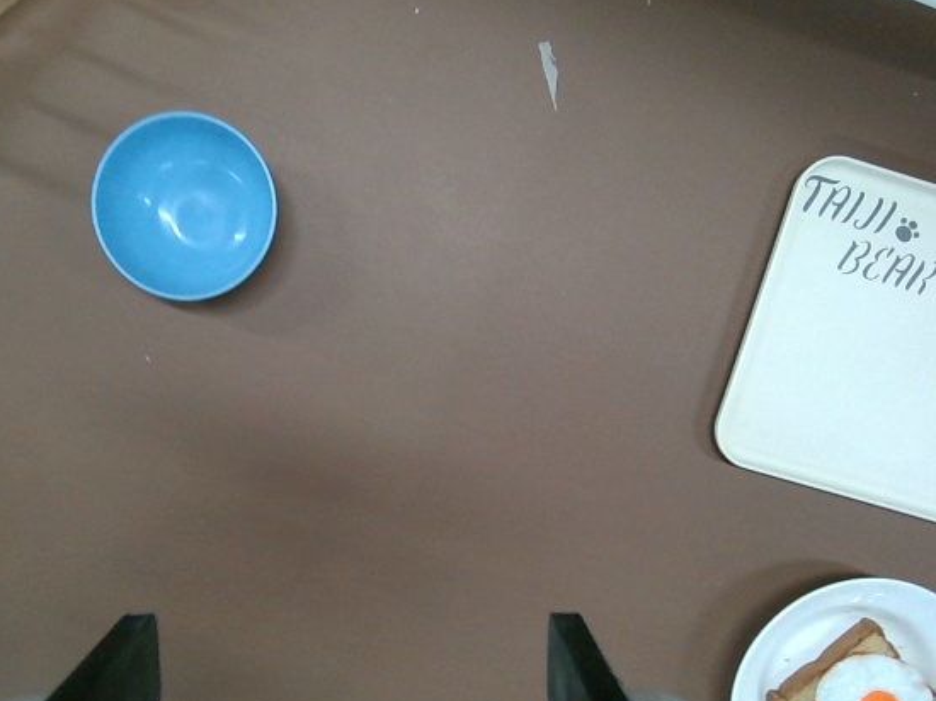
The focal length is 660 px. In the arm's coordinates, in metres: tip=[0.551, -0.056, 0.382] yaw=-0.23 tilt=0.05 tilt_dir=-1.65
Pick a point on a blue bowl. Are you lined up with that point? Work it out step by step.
Blue bowl: at (184, 201)
Spot straight below the gripper: (381, 390)
Error right in the picture ≈ -0.149 m
Error up in the picture ≈ 0.155 m
Picture right, in the arm's axes = (cos(yaw), sin(yaw)) = (cos(-0.23), sin(-0.23)) = (0.974, -0.228)
Picture up, in the arm's axes = (-sin(yaw), cos(yaw)) = (0.228, 0.974)
Move = error right × picture right + error up × picture up = -0.149 × (0.974, -0.228) + 0.155 × (0.228, 0.974) = (-0.110, 0.185) m
Target = tip + move = (0.551, -0.056) + (-0.110, 0.185) = (0.441, 0.129) m
Length of the move = √((-0.110)² + 0.185²) = 0.215 m
Lined up (within 0.02 m)? 0.215 ≥ 0.02, so no
